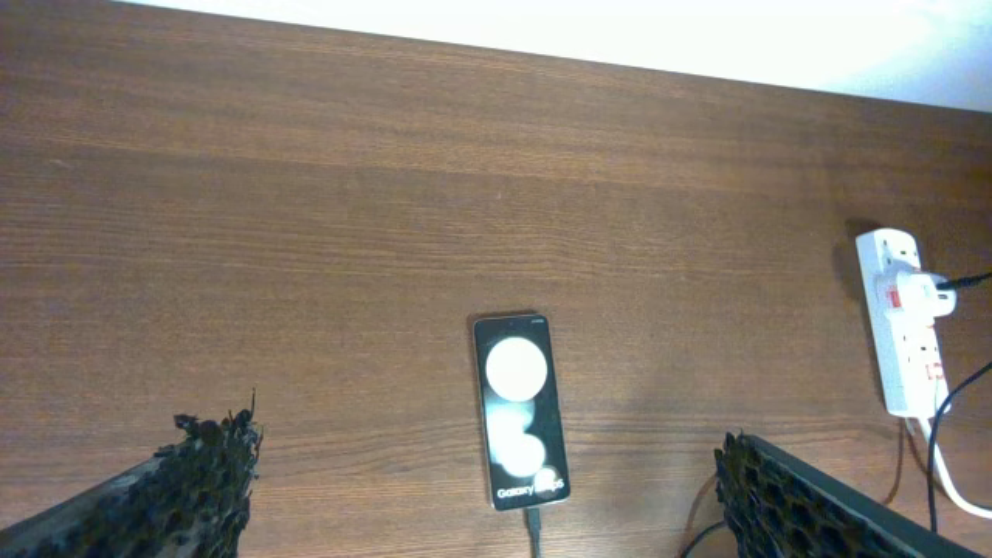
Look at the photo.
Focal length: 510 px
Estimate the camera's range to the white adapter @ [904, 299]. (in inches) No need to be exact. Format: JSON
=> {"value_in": 20}
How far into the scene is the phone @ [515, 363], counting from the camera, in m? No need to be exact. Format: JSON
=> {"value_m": 0.46}
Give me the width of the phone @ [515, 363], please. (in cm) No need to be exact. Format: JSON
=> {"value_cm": 7}
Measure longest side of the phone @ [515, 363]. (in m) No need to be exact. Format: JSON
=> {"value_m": 0.17}
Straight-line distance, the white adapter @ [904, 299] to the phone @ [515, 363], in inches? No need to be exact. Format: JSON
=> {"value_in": 16}
